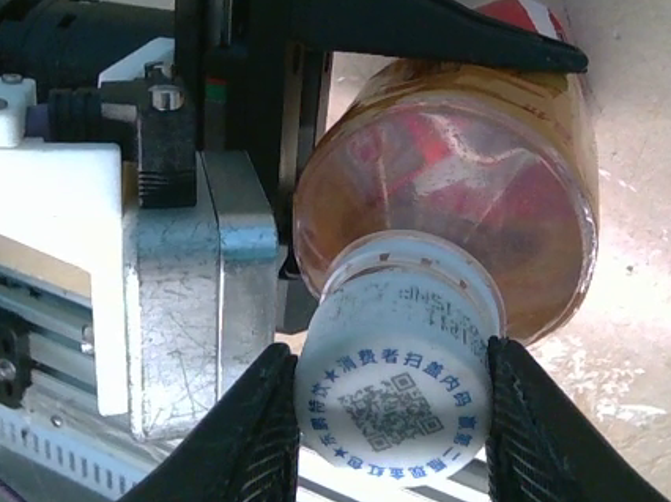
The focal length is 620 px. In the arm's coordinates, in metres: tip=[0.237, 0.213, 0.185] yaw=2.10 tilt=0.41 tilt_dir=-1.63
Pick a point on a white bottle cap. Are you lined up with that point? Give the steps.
White bottle cap: pixel (392, 398)
Going straight down, the gripper lands at: (394, 373)
Error right in the picture ≈ 0.004 m
Error up in the picture ≈ 0.002 m
Picture right, in the arm's axes = (cos(yaw), sin(yaw)) = (cos(2.10), sin(2.10)) = (-0.505, 0.863)
Picture up, in the arm's axes = (-sin(yaw), cos(yaw)) = (-0.863, -0.505)
Move = error right · picture right + error up · picture up = 0.004 · (-0.505, 0.863) + 0.002 · (-0.863, -0.505) = (-0.004, 0.002) m
Target = tip + move = (0.237, 0.213) + (-0.004, 0.002) = (0.233, 0.215) m
Distance to move = √((-0.004)² + 0.002²) = 0.004 m
Lined up (within 0.02 m)? 0.004 < 0.02, so yes
